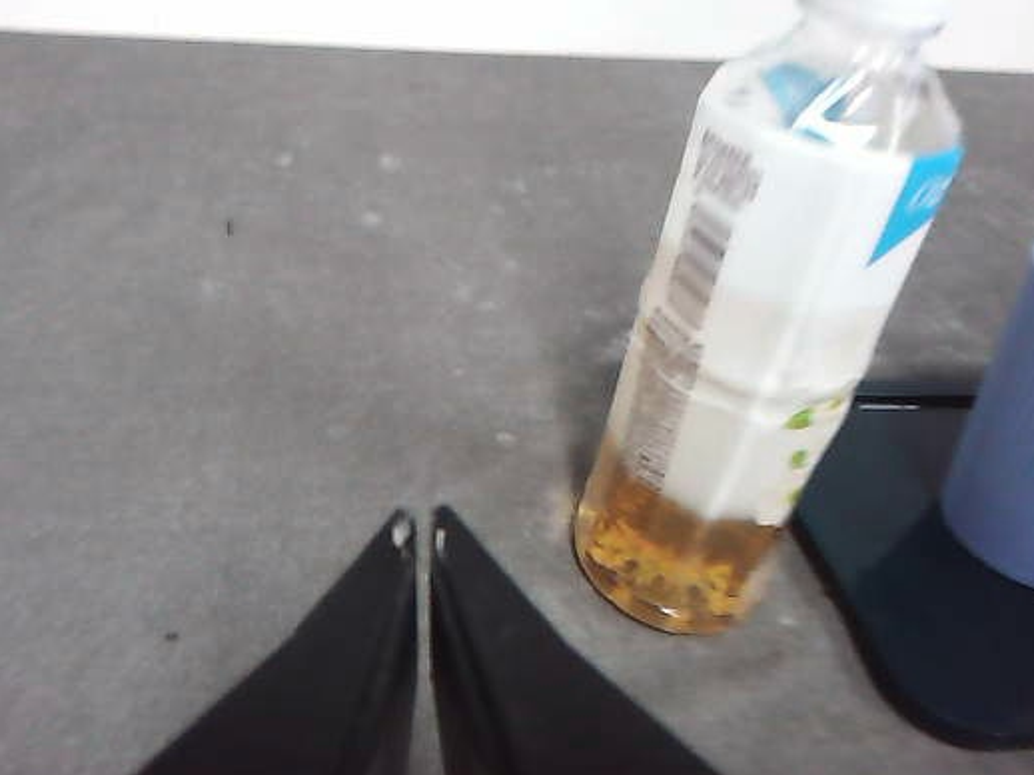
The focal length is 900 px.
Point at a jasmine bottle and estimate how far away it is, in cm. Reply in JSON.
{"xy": [759, 298], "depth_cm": 22.1}
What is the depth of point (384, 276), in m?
0.456
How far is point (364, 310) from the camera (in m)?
0.430
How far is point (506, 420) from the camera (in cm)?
37.6
